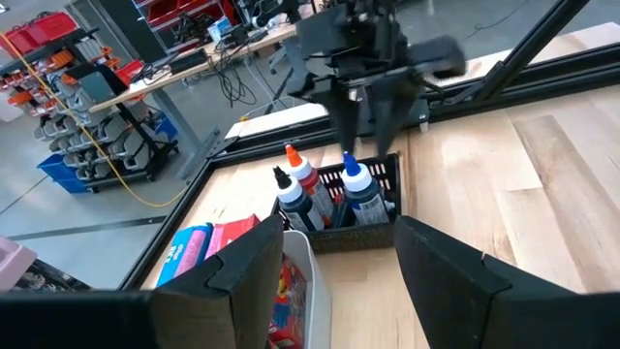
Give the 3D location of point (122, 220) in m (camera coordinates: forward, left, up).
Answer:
(2.416, 1.473, -0.335)

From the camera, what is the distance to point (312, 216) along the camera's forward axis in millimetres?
352

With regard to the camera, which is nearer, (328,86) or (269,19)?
(328,86)

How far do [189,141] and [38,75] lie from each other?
1.124 meters

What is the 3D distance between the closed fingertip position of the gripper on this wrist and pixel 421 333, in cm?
21.5

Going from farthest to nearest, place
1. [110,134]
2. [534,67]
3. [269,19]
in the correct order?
1. [110,134]
2. [269,19]
3. [534,67]

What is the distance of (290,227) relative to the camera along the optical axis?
1.277 feet

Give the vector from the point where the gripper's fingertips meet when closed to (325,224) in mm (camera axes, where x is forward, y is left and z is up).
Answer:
(278, -6, -39)

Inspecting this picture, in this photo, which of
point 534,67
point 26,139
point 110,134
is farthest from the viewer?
point 26,139

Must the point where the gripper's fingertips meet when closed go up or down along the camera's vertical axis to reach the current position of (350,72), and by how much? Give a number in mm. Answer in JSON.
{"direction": "up", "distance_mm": 122}

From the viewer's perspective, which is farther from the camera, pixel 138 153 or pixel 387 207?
pixel 138 153

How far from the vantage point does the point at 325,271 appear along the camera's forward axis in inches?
13.98

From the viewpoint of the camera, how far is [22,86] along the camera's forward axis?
251.5 cm

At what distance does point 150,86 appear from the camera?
2.070m

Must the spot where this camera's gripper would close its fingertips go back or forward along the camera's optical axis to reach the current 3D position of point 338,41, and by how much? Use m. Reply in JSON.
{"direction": "forward", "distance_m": 0.149}

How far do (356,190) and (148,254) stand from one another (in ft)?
1.176

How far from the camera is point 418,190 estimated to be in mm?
396

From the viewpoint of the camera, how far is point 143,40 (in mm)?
4687

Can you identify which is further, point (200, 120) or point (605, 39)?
point (200, 120)

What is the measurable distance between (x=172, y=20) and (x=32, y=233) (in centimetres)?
308.0

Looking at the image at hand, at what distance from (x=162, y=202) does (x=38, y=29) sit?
1.430 metres

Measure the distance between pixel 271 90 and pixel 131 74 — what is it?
4.242 feet

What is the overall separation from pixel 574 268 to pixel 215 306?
322 millimetres

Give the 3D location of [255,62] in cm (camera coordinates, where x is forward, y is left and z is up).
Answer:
(348.4, 63.7, 127.7)

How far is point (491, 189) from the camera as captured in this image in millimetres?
354

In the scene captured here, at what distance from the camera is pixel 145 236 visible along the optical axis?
6.982 ft

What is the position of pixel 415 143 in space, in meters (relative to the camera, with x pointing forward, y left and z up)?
(0.465, -0.152, 0.049)
